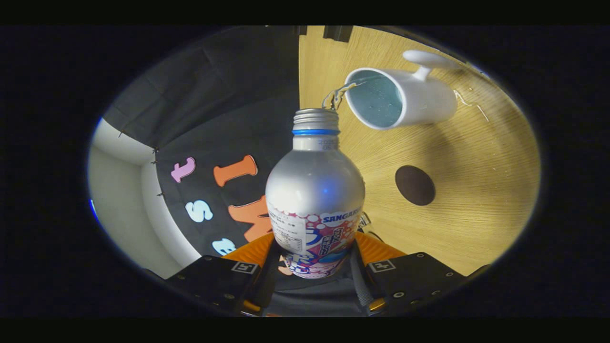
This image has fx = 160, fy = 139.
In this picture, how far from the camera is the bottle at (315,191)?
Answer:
0.078 m from the camera.
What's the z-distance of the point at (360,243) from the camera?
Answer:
Roughly 0.107 m from the viewpoint.
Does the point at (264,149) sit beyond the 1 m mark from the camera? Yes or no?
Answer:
no
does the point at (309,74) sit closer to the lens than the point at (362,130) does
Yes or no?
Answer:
no
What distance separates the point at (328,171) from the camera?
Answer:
It's 0.081 m away.
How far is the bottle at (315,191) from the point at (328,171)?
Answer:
Around 0.014 m, point to point.
